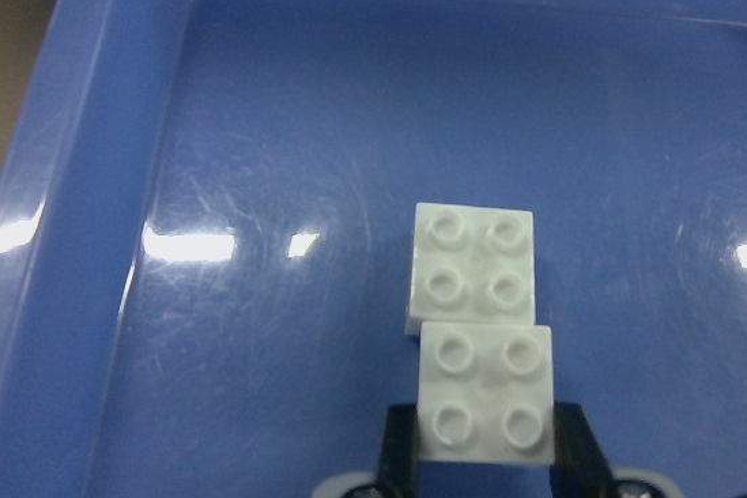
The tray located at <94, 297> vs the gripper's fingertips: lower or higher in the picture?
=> Higher.
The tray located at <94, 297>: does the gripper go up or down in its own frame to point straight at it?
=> Up.
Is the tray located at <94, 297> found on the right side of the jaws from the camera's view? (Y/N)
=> N.
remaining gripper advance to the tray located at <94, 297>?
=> 0.7 cm.
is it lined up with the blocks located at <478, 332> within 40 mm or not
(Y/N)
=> Y.
